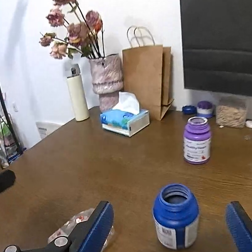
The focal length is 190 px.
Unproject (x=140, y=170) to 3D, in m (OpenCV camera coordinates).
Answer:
(0.032, 0.102, 0.429)

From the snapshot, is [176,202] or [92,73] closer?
[176,202]

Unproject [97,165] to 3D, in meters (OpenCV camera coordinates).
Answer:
(-0.075, 0.099, 0.480)

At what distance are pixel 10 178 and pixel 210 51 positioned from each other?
0.523 m

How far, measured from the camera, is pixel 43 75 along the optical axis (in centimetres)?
113.9

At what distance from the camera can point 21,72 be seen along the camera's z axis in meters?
1.301

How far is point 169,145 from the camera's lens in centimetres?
50.6

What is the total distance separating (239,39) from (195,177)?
0.372 meters

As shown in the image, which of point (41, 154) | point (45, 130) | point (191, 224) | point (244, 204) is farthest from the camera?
point (45, 130)

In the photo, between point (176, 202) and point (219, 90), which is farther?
point (219, 90)

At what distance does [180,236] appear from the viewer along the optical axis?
0.213 metres

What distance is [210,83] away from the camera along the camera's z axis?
49.8 cm

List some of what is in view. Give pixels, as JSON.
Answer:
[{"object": "cup", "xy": [70, 225]}]

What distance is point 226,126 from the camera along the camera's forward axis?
54.8cm

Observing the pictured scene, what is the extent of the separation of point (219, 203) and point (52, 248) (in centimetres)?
31.6

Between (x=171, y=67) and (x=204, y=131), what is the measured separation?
1.228 ft

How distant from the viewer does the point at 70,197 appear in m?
0.386

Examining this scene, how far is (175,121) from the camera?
63.4 centimetres
